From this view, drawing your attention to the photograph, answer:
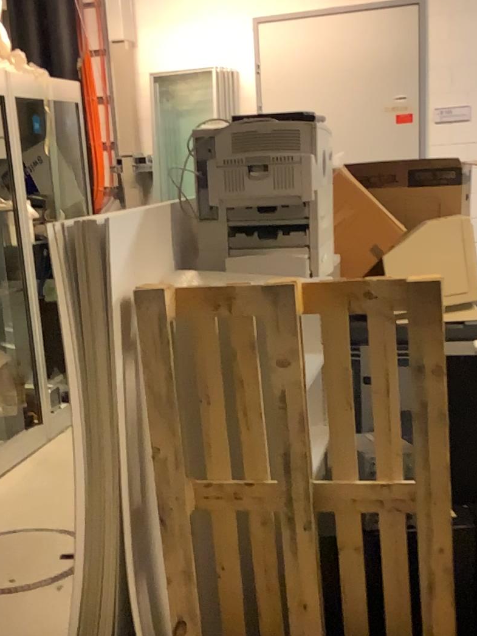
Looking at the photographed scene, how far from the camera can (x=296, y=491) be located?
2.67 m

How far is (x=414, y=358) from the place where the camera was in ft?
8.27

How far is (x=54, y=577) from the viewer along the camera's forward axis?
358cm

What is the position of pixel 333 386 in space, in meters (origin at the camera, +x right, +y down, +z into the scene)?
(0.25, 0.18, 2.52)

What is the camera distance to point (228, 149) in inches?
118

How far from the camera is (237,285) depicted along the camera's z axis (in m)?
2.66

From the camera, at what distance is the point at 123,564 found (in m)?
2.74

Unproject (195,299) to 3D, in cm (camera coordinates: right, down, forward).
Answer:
(-12, -5, 266)

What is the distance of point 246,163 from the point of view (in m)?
2.98

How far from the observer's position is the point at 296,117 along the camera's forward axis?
310 cm

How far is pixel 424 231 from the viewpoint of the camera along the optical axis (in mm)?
3912

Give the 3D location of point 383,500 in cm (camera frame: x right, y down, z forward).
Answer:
(39, 49, 258)

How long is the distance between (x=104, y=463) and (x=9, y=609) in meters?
1.00

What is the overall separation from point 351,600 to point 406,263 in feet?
5.26
